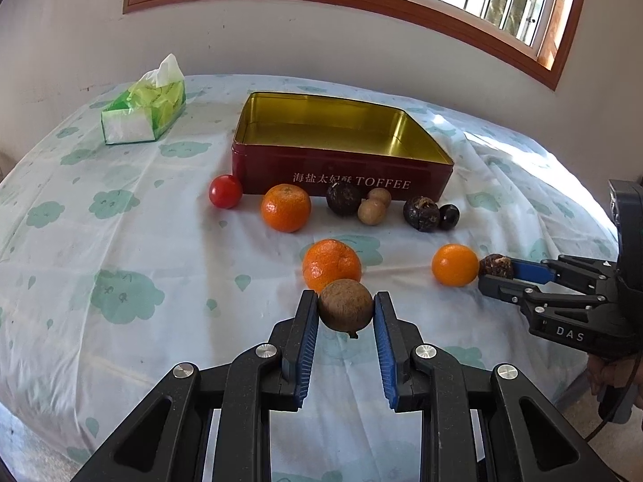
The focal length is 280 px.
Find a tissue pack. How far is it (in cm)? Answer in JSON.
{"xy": [153, 103], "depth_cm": 27.4}
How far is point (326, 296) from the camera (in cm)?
11.6
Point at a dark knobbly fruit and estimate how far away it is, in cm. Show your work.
Pixel: (421, 212)
Endpoints: (421, 196), (421, 230)
Apparent size = 230 - 196 = 34 px
Actual size ~ 3.3 cm
Depth = focal length * actual size / apparent size = 280 * 3.3 / 34 = 27.2 cm
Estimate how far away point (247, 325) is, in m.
0.159
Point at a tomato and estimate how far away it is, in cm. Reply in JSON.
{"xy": [225, 189], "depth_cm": 21.8}
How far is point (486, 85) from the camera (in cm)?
75.4
